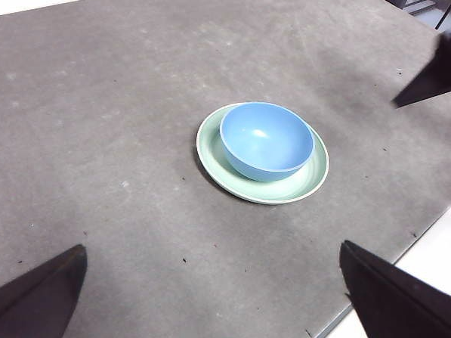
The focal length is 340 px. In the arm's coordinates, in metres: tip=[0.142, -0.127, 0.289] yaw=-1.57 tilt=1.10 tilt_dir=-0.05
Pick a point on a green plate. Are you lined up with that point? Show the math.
Green plate: at (288, 190)
Where the gripper would land, going straight down: below the picture
Offset right in the picture ≈ 0.133 m
Offset up in the picture ≈ 0.251 m
Picture right, in the arm's axes = (cos(yaw), sin(yaw)) = (cos(-1.57), sin(-1.57)) = (0.001, -1.000)
Picture up, in the arm's axes = (-sin(yaw), cos(yaw)) = (1.000, 0.001)
Move = offset right · picture right + offset up · picture up = 0.133 · (0.001, -1.000) + 0.251 · (1.000, 0.001) = (0.251, -0.133) m
New position = tip + move = (0.142, -0.127) + (0.251, -0.133) = (0.393, -0.260) m
Distance to move = √(0.251² + (-0.133)²) = 0.284 m
Lined up (within 0.02 m)? 0.284 ≥ 0.02, so no
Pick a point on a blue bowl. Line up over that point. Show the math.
Blue bowl: at (268, 143)
Where the gripper would land, going straight down: below the picture
Offset right in the picture ≈ 0.109 m
Offset up in the picture ≈ 0.332 m
Picture right, in the arm's axes = (cos(yaw), sin(yaw)) = (cos(-1.57), sin(-1.57)) = (0.001, -1.000)
Picture up, in the arm's axes = (-sin(yaw), cos(yaw)) = (1.000, 0.001)
Move = offset right · picture right + offset up · picture up = 0.109 · (0.001, -1.000) + 0.332 · (1.000, 0.001) = (0.332, -0.109) m
New position = tip + move = (0.142, -0.127) + (0.332, -0.109) = (0.474, -0.236) m
Distance to move = √(0.332² + (-0.109)²) = 0.349 m
Lined up to begin with (within 0.02 m)? 0.349 ≥ 0.02, so no
